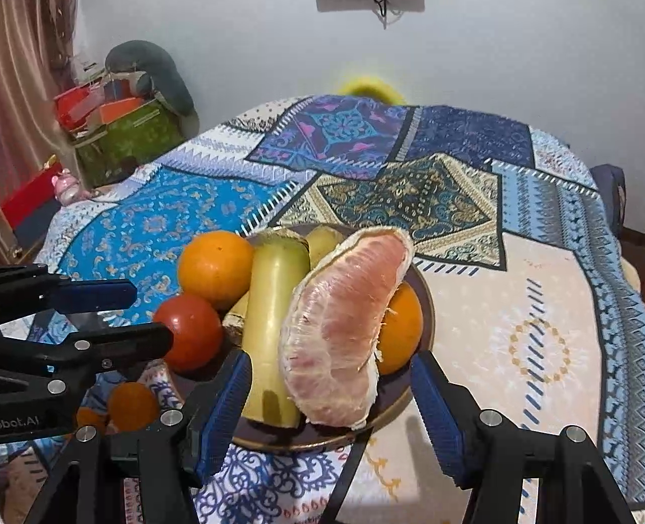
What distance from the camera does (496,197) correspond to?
326 mm

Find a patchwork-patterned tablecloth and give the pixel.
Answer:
(529, 300)

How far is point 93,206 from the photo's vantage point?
1.163ft

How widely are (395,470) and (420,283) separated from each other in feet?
0.407

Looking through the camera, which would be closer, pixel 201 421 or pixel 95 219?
pixel 201 421

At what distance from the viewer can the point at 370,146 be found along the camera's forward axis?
44.9 cm

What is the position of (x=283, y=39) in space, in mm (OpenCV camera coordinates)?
(-167, -936, 1053)

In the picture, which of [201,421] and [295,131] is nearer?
[201,421]

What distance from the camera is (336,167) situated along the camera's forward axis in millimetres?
412

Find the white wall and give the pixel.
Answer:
(538, 39)

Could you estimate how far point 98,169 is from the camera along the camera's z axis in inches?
47.78

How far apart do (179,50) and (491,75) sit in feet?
4.607

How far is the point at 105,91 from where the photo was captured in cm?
105.2

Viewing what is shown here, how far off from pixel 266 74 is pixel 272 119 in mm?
931

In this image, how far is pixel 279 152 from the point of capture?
0.435 metres

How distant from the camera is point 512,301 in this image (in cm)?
21.1

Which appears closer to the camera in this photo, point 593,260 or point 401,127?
point 593,260

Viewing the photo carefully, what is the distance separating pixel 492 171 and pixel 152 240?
423 mm

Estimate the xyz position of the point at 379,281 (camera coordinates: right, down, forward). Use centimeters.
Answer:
(2.7, 0.9, 14.8)

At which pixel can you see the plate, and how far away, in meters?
[388, 412], 0.151 meters
